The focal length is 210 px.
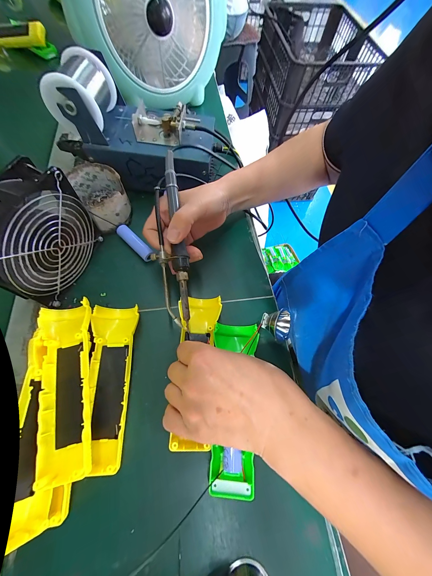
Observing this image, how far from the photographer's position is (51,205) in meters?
0.207

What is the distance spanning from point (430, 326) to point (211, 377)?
0.482 feet

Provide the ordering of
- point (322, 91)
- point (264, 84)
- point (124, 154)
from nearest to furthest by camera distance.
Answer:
1. point (124, 154)
2. point (322, 91)
3. point (264, 84)

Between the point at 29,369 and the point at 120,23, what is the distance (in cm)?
50.9

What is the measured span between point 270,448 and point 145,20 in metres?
0.616

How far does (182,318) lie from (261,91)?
141.3 cm

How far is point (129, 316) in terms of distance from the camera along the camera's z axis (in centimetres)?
26.3

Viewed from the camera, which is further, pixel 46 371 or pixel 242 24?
pixel 242 24

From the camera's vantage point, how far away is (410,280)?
0.467 ft

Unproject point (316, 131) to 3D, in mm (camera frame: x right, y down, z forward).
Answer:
(149, -232, 309)

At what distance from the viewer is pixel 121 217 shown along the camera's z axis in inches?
12.01

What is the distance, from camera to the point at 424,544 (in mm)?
118

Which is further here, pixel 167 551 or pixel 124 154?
pixel 124 154

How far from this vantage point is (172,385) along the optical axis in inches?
7.82

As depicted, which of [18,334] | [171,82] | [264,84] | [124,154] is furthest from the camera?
[264,84]

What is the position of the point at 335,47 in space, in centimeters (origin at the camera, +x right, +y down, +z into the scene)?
(61.7, -124.4, 108.0)

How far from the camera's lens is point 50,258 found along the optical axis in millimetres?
228

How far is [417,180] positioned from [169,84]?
1.942 ft

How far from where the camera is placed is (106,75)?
26.6 centimetres

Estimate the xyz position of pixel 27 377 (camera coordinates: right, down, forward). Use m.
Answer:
(-0.169, 0.081, 0.187)

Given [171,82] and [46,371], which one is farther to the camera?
[171,82]

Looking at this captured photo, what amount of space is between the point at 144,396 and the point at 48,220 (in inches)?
8.26

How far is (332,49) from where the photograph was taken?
1073 mm
